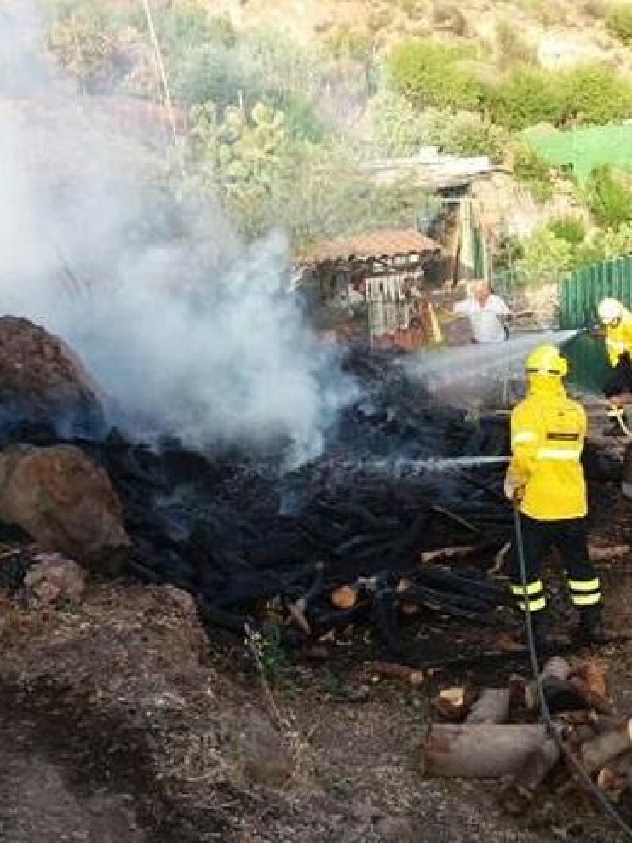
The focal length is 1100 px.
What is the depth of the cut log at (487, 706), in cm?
508.2
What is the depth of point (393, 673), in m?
5.852
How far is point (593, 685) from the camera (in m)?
5.205
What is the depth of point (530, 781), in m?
4.566
